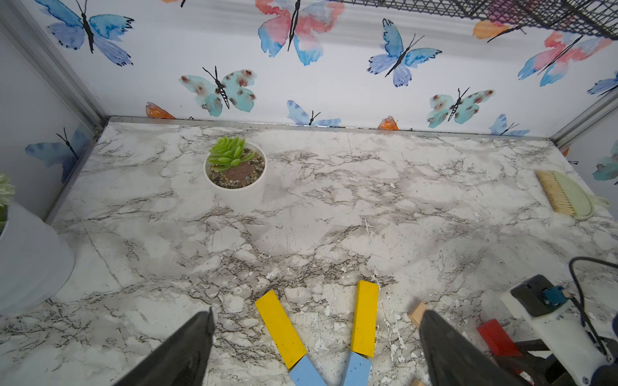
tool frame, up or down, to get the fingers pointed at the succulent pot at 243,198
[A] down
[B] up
[A] down
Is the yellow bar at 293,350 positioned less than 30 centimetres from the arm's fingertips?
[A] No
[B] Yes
[B] Yes
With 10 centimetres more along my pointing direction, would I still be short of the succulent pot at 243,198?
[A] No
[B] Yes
[B] Yes
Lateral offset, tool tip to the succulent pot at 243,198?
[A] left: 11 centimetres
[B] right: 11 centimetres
[A] left: 11 centimetres
